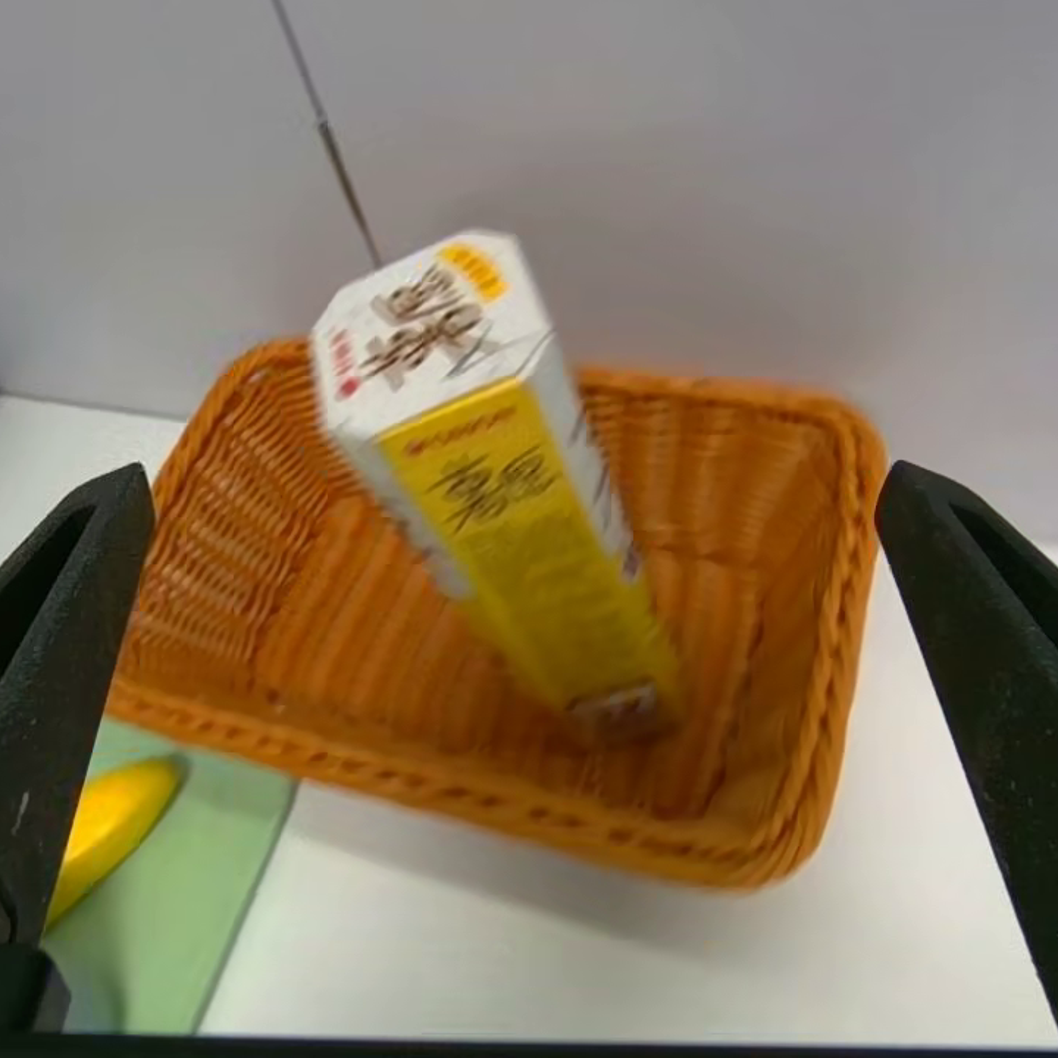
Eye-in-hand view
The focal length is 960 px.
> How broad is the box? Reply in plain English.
Somewhere near 0.056 meters.
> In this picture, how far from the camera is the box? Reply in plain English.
Looks like 0.223 meters.
